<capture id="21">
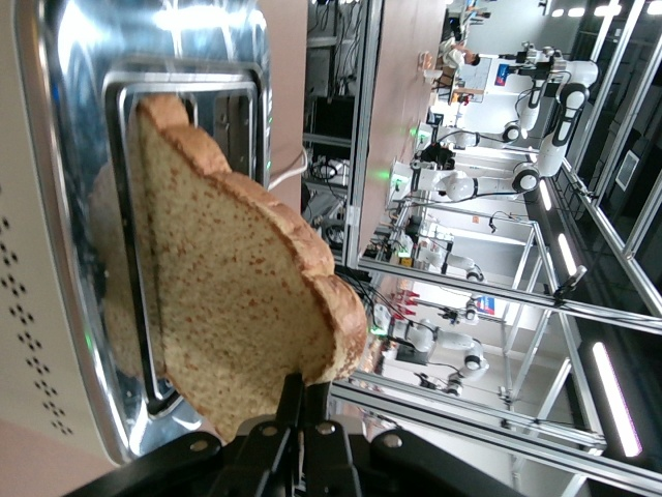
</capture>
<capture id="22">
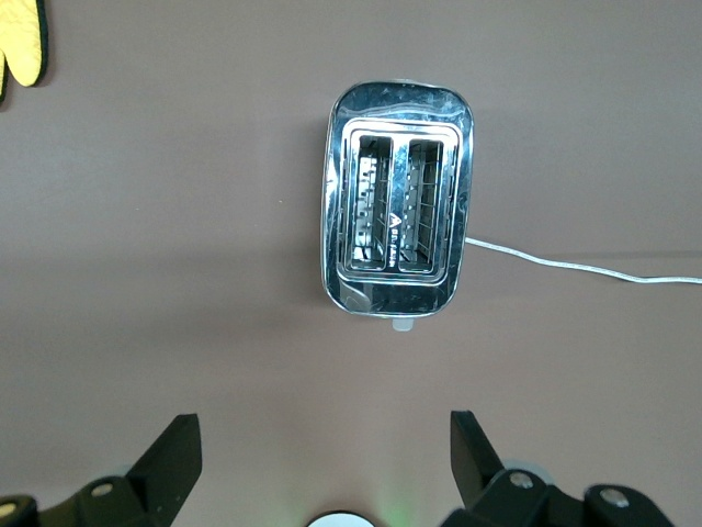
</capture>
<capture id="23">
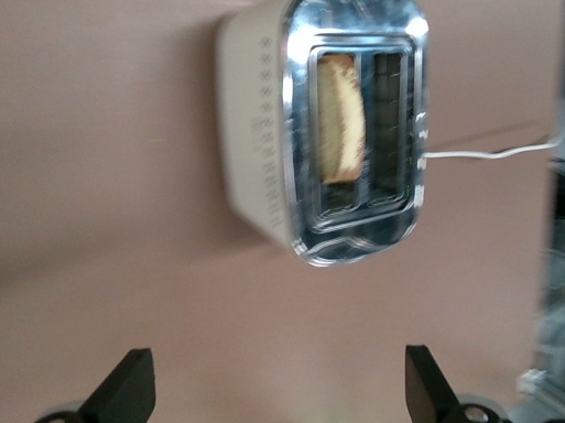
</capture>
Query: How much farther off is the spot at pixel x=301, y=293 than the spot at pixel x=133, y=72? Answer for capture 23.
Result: 17.1 cm
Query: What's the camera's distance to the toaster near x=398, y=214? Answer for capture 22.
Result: 44.6 cm
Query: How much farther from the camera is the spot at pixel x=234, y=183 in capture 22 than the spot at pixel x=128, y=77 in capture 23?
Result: 16.6 cm
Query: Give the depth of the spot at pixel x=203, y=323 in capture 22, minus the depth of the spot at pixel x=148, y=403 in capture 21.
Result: 46.1 cm
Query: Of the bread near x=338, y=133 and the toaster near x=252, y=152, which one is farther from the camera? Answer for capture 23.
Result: The toaster
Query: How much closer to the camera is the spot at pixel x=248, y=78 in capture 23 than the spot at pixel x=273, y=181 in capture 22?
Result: 21.5 cm
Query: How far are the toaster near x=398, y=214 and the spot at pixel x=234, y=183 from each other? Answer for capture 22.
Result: 28.4 cm
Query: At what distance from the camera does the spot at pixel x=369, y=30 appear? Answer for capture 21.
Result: 119.8 cm
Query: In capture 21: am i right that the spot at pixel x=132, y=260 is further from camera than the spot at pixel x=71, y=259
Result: Yes
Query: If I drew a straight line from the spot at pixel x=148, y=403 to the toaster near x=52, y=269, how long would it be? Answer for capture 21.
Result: 8.4 cm
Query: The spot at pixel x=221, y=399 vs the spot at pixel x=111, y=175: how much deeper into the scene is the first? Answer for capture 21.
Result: 3.9 cm
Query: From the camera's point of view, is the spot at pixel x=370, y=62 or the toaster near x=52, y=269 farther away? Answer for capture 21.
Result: The spot at pixel x=370, y=62
